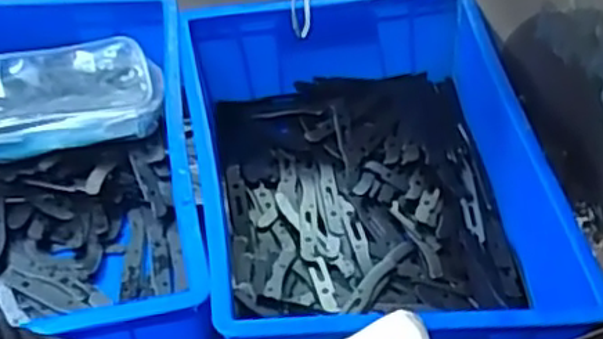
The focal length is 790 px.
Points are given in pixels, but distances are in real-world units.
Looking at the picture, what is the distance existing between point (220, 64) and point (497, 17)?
29.2 centimetres

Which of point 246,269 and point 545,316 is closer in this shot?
point 545,316

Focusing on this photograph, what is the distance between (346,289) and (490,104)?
0.240 meters

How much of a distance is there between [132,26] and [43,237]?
239 millimetres

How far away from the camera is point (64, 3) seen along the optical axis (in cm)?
82.9

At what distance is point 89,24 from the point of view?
843mm

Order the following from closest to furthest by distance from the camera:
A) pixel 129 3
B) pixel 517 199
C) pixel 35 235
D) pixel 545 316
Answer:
1. pixel 545 316
2. pixel 517 199
3. pixel 35 235
4. pixel 129 3

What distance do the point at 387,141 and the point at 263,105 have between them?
0.149m

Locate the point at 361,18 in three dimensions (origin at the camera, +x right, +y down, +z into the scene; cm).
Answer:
(6.4, -15.7, 84.3)

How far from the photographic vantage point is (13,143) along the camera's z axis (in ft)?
2.552

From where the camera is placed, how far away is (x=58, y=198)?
78.8cm

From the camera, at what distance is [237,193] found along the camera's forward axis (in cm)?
80.0

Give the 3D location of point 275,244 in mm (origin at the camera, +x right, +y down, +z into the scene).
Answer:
(-23, 71, 758)

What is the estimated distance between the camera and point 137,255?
759 millimetres

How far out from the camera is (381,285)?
720 mm

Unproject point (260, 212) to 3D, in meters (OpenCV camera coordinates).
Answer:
(-0.039, 0.043, 0.789)

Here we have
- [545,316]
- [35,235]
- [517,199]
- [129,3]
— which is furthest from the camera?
[129,3]

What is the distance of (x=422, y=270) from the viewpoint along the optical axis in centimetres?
73.2

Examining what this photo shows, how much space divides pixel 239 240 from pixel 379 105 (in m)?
0.220

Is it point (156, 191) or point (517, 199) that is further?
point (156, 191)

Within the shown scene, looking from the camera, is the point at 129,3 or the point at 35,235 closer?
the point at 35,235

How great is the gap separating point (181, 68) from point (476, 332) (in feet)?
1.242

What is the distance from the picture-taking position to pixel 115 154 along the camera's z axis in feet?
2.642
